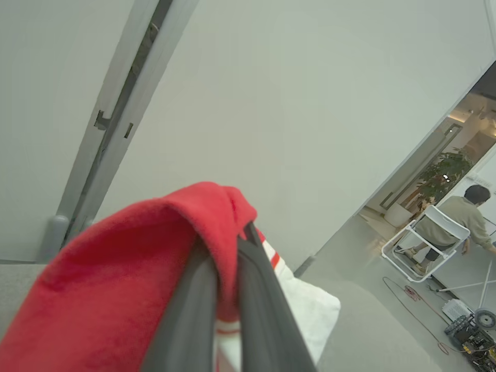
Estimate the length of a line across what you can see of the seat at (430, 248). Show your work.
Real size ≈ 50.3 cm
Opposite edges: (408, 224), (444, 262)
Size in pixels = sqrt((444 - 408)^2 + (262 - 224)^2) = 52 px
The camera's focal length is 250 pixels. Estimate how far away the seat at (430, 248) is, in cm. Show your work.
Distance = focal length * real size / size in pixels = 250 * 50.3 / 52 = 241.8 cm
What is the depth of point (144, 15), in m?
0.42
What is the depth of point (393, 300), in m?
2.08
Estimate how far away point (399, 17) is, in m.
0.59
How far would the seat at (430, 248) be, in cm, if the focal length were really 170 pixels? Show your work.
Distance = focal length * real size / size in pixels = 170 * 50.3 / 52 = 164.4 cm
